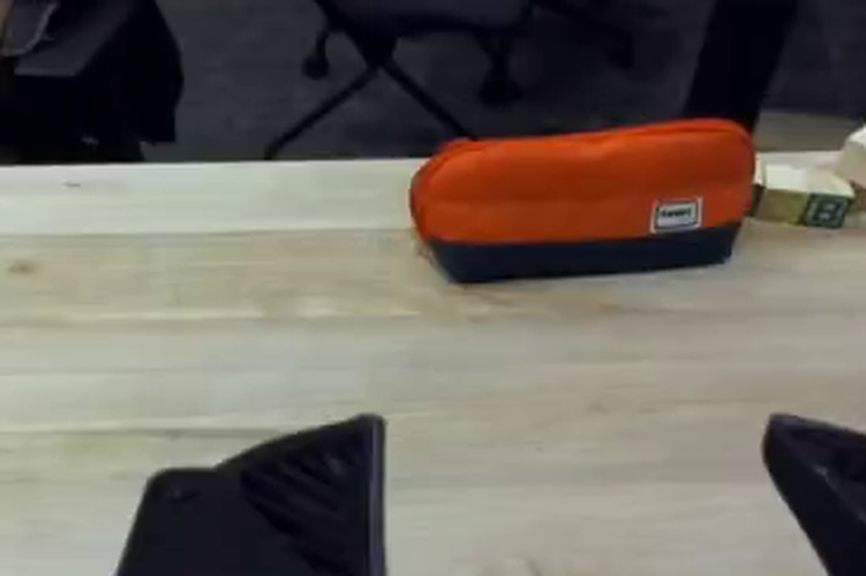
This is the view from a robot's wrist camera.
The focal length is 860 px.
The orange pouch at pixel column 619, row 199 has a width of 9.3 centimeters.
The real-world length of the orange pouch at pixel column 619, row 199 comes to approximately 22.8 centimeters.
